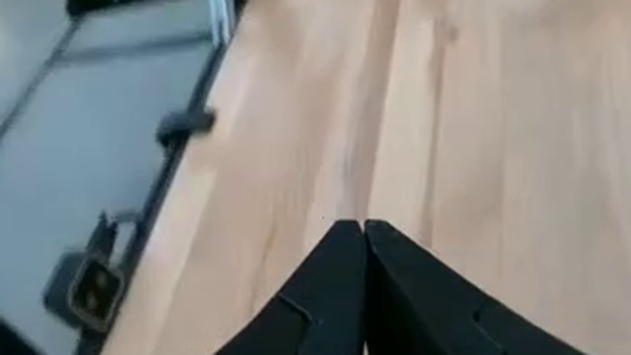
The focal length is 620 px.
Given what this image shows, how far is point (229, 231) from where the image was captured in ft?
1.605

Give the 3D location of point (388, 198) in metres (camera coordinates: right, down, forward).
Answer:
(0.052, 0.015, 0.457)

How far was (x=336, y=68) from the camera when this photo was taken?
1.888ft

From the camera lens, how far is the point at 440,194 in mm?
444

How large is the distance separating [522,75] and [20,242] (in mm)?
1938

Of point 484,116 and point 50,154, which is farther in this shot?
point 50,154

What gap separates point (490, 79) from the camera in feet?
1.637

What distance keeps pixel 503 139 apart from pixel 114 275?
1.012ft

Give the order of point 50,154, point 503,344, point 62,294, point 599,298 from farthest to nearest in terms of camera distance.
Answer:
1. point 50,154
2. point 62,294
3. point 599,298
4. point 503,344

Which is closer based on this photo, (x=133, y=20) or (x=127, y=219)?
(x=127, y=219)

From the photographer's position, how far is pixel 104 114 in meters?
2.354

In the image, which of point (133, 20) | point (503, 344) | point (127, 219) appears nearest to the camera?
point (503, 344)

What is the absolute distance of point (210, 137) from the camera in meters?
0.574

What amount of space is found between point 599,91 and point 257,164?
0.891 feet

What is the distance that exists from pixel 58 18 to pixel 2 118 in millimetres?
747

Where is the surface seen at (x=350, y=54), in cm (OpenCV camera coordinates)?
(3.2, -11.6, 58.1)

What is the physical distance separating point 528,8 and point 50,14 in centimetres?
315.9

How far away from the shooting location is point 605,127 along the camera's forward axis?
0.432 metres

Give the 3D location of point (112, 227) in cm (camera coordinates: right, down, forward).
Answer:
(-16.5, 4.0, 49.8)

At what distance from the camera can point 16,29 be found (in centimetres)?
319.0

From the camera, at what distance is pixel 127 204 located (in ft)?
1.761

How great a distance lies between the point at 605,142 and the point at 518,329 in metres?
0.398

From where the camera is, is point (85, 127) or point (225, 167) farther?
point (85, 127)
